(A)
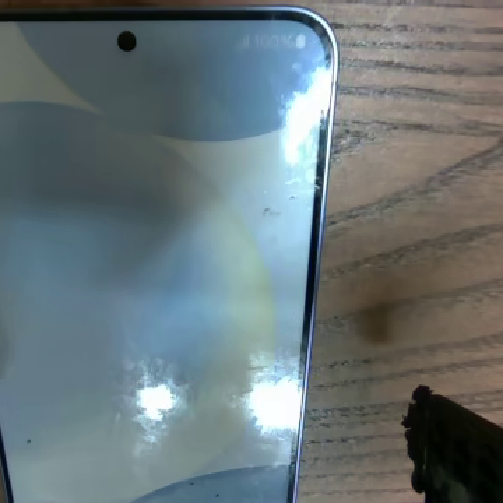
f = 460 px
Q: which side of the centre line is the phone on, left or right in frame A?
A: left
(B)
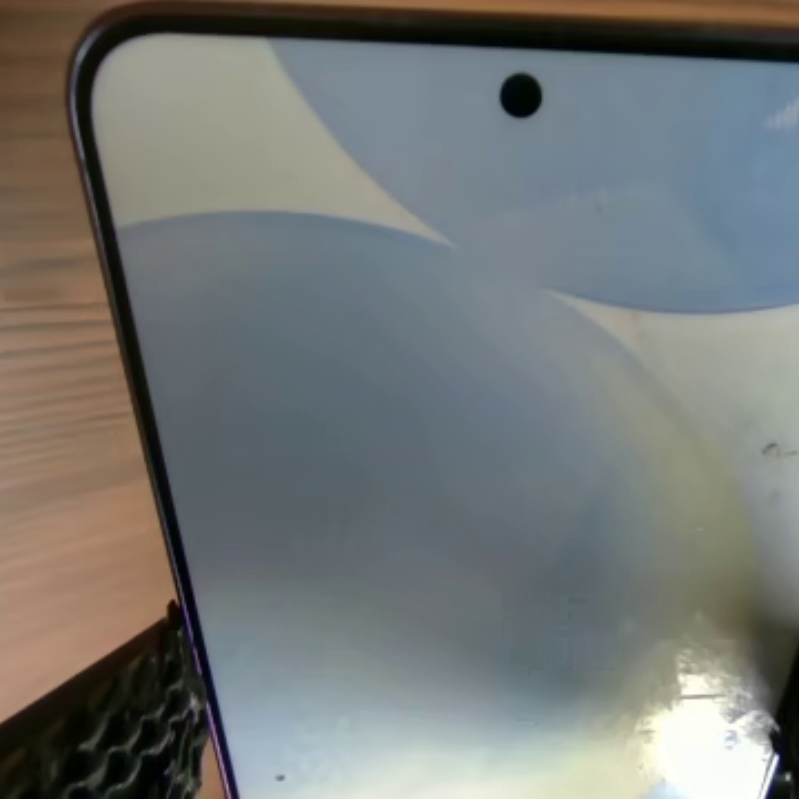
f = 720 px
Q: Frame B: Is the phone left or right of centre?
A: right
